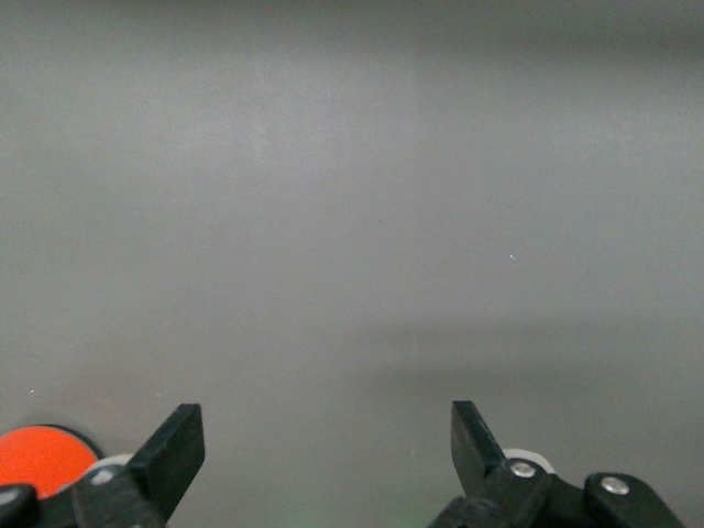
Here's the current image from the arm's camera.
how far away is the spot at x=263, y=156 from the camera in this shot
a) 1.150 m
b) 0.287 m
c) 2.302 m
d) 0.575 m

d) 0.575 m

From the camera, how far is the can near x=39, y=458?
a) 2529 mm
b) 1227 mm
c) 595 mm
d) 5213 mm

c) 595 mm

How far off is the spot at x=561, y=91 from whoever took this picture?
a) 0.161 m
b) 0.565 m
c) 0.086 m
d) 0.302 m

b) 0.565 m

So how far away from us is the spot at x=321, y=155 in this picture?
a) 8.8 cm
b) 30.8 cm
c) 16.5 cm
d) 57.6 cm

d) 57.6 cm

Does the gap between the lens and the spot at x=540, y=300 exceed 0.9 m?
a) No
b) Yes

a) No

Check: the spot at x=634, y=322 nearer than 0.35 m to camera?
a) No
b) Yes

a) No

